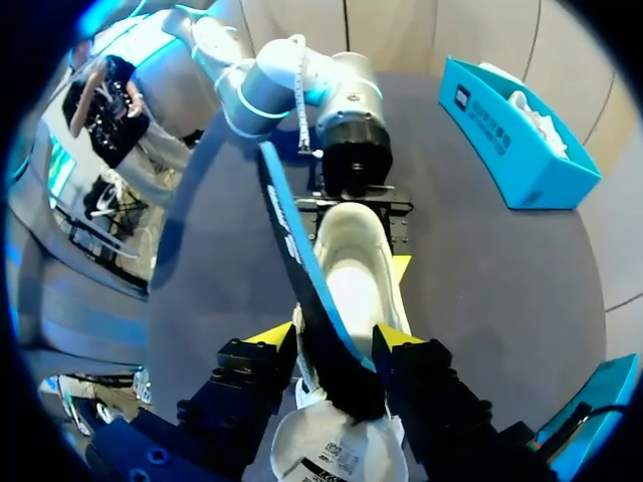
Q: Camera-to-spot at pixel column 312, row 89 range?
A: Around 23.9 centimetres
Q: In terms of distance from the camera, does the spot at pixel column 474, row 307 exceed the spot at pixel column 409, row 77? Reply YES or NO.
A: NO
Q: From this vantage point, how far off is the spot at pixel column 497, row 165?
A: Around 28.0 centimetres
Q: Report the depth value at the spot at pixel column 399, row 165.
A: Around 32.2 centimetres
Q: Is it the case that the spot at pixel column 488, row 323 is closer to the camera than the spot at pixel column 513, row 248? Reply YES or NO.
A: YES
